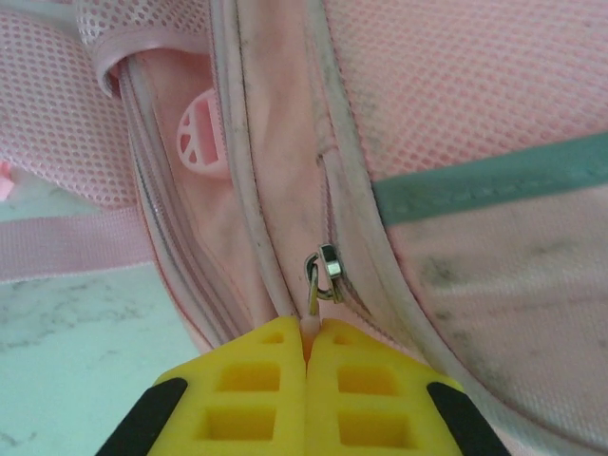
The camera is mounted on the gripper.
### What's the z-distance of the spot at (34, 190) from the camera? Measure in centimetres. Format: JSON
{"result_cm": 15.8}

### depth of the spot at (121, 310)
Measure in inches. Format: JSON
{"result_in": 6.3}

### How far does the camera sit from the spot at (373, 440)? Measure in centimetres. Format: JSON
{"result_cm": 6.0}

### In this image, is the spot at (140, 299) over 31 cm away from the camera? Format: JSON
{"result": false}

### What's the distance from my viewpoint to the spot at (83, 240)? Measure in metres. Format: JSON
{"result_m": 0.158}

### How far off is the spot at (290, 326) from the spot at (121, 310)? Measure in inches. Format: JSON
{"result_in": 4.2}

